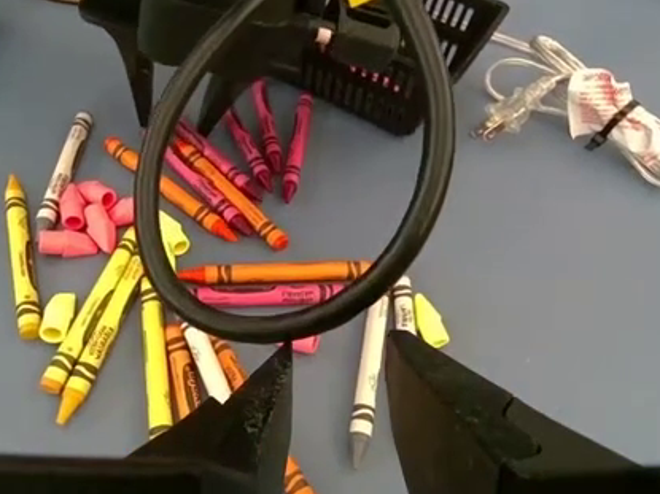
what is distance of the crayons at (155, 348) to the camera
19.9 centimetres.

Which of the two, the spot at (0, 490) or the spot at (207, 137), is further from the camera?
The spot at (207, 137).

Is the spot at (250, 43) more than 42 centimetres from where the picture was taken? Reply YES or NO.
NO.

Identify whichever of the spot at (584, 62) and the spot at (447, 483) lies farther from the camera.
The spot at (584, 62).

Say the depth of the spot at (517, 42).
41.9 centimetres.

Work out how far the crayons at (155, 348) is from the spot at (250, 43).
12.0 centimetres.

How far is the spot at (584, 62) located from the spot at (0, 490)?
47.7 centimetres.

